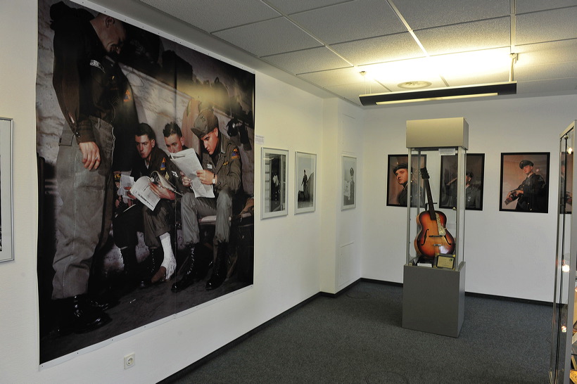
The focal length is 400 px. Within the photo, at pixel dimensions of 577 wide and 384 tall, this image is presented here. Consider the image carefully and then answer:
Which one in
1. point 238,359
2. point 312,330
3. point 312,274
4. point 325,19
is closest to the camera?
point 325,19

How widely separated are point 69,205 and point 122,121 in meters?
0.70

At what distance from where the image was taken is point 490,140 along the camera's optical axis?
583 centimetres

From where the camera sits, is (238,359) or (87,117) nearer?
(87,117)

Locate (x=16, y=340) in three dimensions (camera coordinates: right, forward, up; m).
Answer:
(-1.54, 2.27, -0.84)

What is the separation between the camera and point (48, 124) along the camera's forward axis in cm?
238

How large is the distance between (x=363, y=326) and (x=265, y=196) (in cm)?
190

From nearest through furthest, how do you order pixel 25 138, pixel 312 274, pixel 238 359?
pixel 25 138 → pixel 238 359 → pixel 312 274

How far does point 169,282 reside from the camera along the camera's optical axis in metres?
3.26

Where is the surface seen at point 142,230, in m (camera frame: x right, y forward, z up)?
(-1.09, 3.00, -0.29)

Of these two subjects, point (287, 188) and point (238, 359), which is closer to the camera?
point (238, 359)

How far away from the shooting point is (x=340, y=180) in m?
5.83

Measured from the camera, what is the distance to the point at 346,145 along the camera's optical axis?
6031 mm

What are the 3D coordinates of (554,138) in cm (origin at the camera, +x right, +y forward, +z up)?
(364, 548, 73)

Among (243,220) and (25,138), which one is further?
(243,220)

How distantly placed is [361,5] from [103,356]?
9.63 feet

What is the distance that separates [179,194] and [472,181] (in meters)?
4.47

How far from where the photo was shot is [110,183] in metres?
2.75

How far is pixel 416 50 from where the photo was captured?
3.51 metres

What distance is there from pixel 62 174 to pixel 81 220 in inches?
12.4

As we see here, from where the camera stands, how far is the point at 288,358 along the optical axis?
3.80m

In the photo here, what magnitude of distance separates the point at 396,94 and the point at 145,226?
9.01ft

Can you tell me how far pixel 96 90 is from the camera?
2.66 metres
